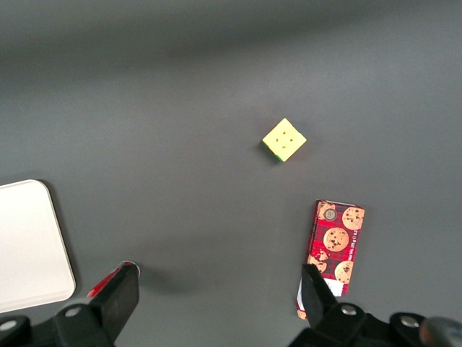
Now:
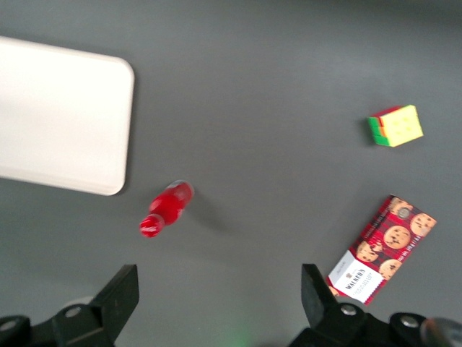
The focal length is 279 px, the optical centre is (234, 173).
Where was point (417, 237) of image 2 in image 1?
[354, 231]
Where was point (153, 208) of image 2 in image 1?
hidden
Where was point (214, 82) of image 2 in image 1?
[116, 165]
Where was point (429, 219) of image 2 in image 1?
[356, 210]
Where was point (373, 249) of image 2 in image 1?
[319, 259]
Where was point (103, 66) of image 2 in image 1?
[20, 190]
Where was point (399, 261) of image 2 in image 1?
[349, 261]
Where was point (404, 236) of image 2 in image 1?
[341, 235]
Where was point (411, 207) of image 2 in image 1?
[334, 207]
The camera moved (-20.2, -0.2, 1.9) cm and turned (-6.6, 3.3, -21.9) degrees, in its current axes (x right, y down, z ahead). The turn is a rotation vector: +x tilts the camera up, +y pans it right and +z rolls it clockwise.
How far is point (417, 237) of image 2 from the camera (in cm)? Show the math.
Match in image 1: (354, 231)
Lens distortion: small
Without the rotation = (354, 231) rotated by (6.6, -3.3, 21.9) degrees = (310, 234)
Disparity in x = 310 - 417 = -107 px
Pixels from centre = 310 - 234 = 76 px
Depth = (focal length * move right - pixels from centre * move ahead) / disparity = (279 * (-20.2) - 76 * 1.9) / (-107) = (-5635.8 - 144.4) / (-107) = -5780.2 / (-107) = 54.0 cm
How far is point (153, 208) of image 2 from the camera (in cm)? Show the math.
Match in image 1: hidden, so can't triangulate
Estimated depth ≈ 44.0 cm
